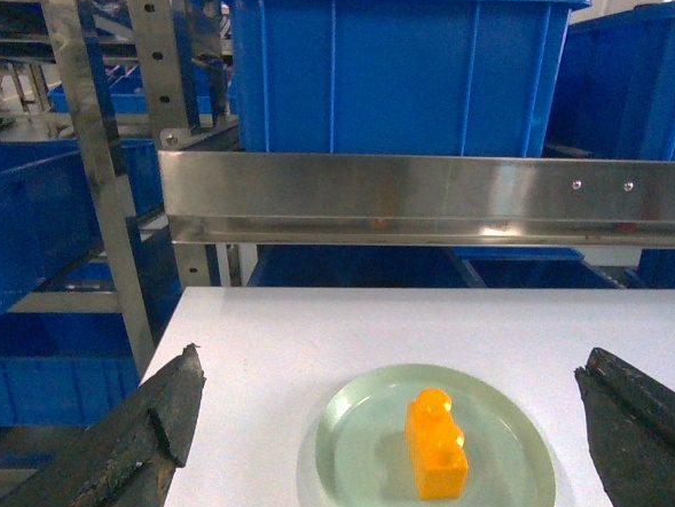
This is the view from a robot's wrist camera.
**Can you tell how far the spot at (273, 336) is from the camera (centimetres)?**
49.9

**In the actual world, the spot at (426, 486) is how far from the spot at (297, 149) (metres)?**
0.334

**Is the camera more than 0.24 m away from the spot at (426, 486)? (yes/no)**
yes

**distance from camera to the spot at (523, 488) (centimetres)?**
33.6

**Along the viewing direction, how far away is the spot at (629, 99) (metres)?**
0.498

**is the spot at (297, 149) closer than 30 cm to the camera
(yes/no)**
no

